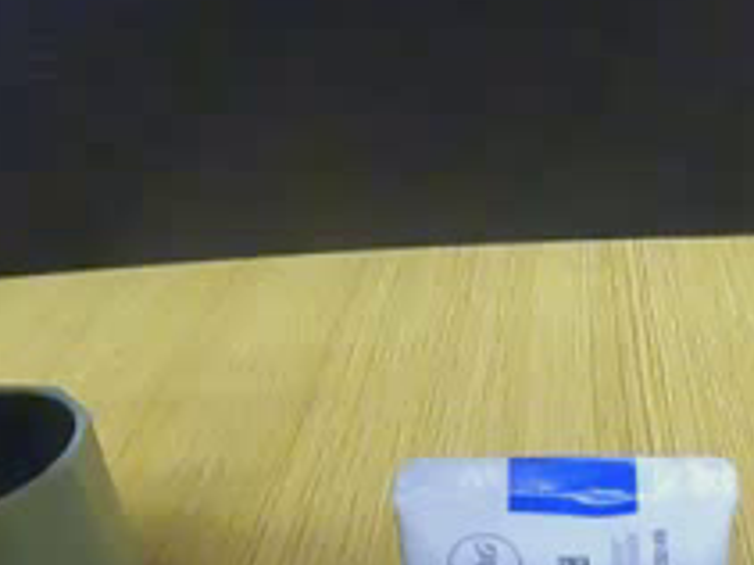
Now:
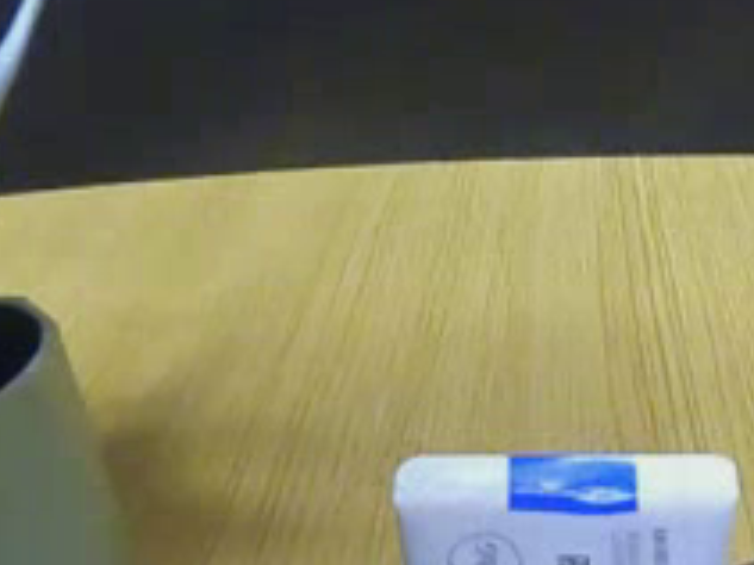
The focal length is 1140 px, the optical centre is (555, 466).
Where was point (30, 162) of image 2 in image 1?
[48, 250]
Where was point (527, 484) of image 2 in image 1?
moved
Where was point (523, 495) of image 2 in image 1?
moved
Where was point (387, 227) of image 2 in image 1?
[391, 309]
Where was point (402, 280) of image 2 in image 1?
[404, 362]
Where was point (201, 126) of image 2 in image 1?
[213, 210]
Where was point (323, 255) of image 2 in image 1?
[330, 337]
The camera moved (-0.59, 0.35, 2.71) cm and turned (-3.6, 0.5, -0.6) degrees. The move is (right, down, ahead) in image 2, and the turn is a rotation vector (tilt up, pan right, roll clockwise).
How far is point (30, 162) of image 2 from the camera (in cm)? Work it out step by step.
Match in image 1: (48, 250)
Lens distortion: too large to triangulate
Depth by eye ≈ 57.0 cm
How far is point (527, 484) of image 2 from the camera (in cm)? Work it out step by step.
Match in image 1: it moved, so can't triangulate
Depth by eye ≈ 12.7 cm
